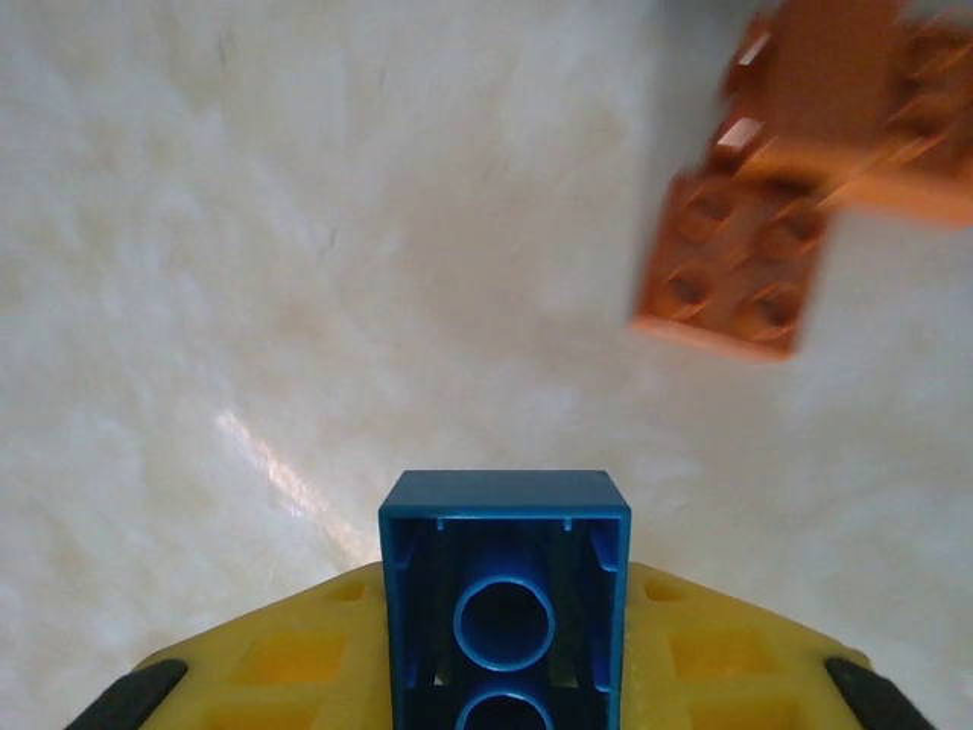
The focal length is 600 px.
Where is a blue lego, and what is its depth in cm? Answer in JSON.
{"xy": [505, 561], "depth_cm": 6.8}
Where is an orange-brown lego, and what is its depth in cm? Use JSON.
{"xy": [738, 244], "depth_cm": 11.4}
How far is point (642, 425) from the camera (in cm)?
13.7
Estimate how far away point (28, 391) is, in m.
0.160
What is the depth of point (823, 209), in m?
0.112
